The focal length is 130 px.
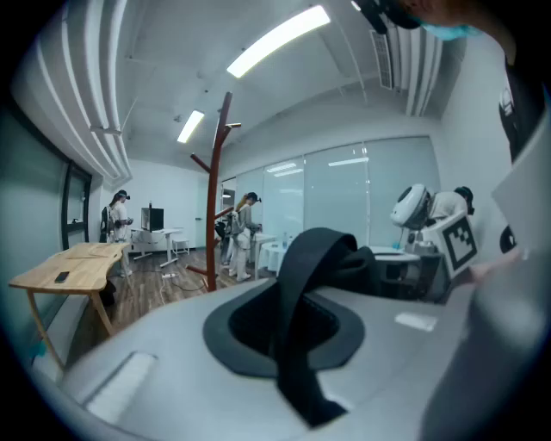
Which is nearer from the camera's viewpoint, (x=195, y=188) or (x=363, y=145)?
(x=363, y=145)

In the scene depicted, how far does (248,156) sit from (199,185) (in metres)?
1.857

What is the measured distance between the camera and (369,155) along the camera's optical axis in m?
1.733

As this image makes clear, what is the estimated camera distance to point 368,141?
172.8 cm

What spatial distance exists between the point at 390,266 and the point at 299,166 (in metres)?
2.692

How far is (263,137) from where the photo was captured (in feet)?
10.264

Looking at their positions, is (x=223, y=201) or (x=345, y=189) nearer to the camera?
(x=345, y=189)

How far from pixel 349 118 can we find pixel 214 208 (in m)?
2.787

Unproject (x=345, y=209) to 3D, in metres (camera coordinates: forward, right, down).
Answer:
(1.989, 1.135, -0.138)

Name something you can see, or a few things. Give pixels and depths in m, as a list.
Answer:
- tall brown coat rack (212, 215): 0.464 m

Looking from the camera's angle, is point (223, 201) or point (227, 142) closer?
point (227, 142)

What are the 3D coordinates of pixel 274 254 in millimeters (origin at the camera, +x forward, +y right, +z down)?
(1690, -31, 485)

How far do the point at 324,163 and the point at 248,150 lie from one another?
231.3cm

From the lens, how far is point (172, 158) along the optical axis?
3.043 m

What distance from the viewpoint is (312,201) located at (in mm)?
2363

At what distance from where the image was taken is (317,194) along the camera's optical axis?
90.55 inches

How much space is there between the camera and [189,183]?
3.535m

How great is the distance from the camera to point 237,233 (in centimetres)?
211.4
